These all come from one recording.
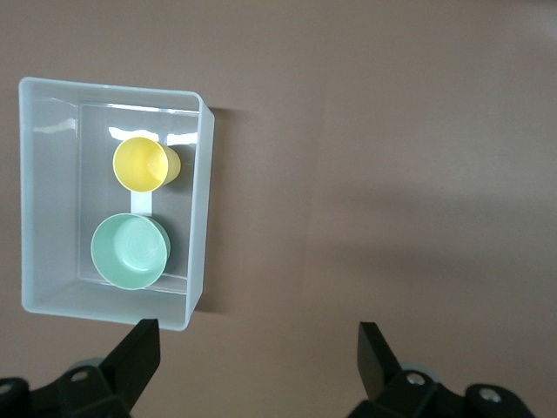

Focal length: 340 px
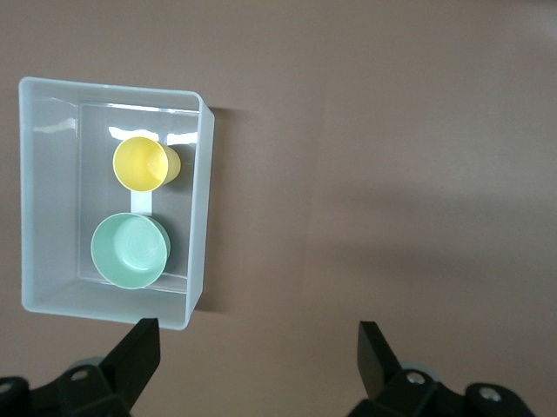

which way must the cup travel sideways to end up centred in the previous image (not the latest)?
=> right
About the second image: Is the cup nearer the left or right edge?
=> left
